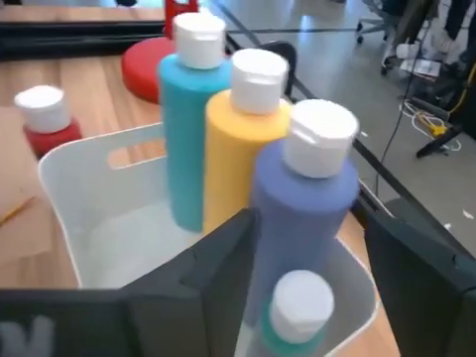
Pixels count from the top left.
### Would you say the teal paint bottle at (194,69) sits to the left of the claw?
Yes.

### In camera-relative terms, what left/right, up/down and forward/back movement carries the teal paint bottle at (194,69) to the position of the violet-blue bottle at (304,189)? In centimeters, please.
Right by 6.1 centimeters, then down by 6.8 centimeters, then back by 4.9 centimeters.

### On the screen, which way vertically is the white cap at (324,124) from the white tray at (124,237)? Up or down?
Up.

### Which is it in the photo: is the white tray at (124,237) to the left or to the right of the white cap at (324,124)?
Left.

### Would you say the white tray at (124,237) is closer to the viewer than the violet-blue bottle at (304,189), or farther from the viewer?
Farther.

